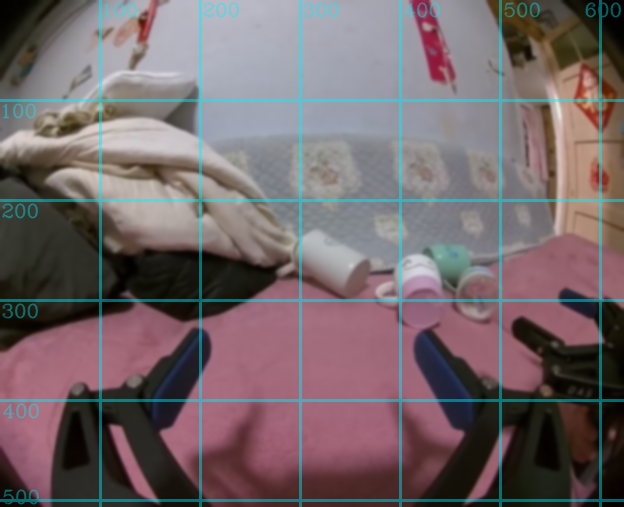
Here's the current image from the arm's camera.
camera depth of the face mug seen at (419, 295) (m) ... 0.275
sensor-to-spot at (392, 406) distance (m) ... 0.160
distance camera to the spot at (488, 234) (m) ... 0.607
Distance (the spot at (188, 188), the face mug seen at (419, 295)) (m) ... 0.378
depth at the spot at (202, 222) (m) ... 0.320
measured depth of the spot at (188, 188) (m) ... 0.341
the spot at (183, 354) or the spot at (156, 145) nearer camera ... spot at (183, 354)
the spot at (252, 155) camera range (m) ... 0.600
